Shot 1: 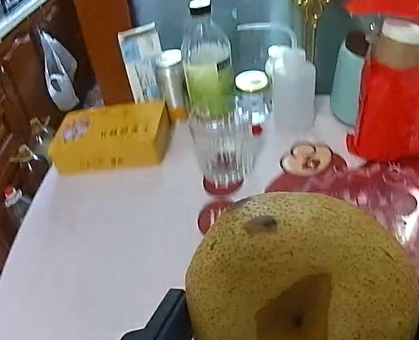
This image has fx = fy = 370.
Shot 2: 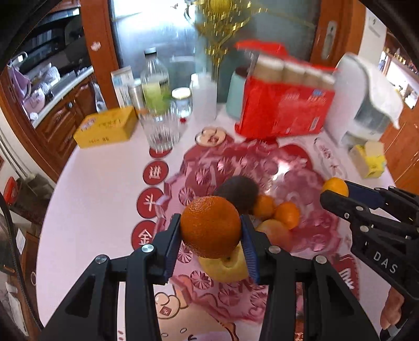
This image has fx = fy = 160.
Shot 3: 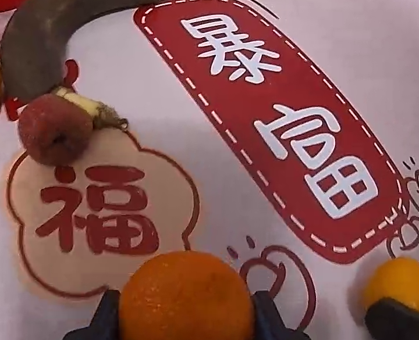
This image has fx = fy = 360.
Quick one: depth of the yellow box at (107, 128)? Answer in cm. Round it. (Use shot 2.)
33 cm.
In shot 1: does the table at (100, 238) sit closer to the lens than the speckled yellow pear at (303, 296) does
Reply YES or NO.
NO
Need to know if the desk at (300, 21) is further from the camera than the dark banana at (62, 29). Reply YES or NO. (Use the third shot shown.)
YES
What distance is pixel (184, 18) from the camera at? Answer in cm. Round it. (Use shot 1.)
It's roughly 59 cm from the lens.
